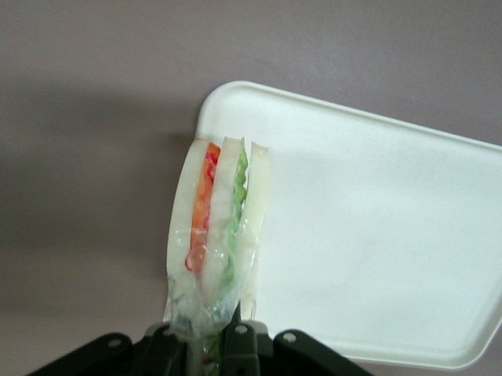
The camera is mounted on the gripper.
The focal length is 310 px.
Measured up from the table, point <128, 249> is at 0.0 cm.
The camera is 26.6 cm above the table.
